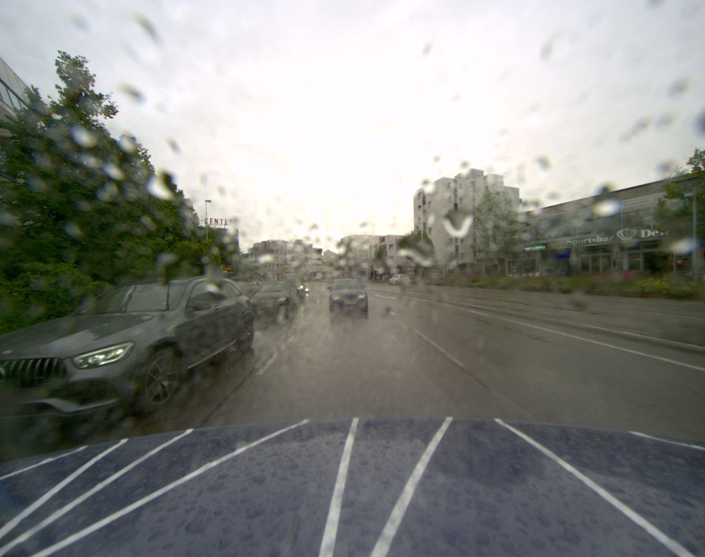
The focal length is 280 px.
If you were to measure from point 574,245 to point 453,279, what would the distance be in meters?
11.5

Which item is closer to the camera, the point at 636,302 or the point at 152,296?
the point at 152,296

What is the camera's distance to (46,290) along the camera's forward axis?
5929mm

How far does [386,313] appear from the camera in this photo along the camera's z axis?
464 inches

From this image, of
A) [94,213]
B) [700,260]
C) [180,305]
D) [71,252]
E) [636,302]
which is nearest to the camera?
[180,305]

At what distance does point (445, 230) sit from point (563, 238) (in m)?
26.4

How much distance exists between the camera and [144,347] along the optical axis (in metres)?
3.28

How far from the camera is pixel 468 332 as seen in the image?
748cm

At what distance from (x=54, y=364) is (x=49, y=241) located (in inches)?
572

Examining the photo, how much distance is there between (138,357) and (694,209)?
26568 mm

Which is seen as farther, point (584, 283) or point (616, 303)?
point (584, 283)

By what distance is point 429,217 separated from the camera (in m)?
58.3

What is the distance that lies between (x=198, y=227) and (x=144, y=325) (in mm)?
41136

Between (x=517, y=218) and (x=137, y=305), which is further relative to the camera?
(x=517, y=218)

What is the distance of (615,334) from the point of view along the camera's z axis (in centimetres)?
655

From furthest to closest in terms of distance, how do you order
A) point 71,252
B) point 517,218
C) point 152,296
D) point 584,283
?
point 517,218 → point 584,283 → point 71,252 → point 152,296

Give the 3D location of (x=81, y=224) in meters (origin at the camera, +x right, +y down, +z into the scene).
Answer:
(-12.62, -2.50, 13.20)

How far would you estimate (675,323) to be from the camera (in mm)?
7431

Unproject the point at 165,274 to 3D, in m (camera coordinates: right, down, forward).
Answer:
(-7.02, -0.15, 10.56)

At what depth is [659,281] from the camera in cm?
1220

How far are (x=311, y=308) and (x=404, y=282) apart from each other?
2340 centimetres

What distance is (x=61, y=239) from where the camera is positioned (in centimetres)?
1319

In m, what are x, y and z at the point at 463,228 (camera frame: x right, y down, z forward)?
(22.59, -10.17, 55.58)
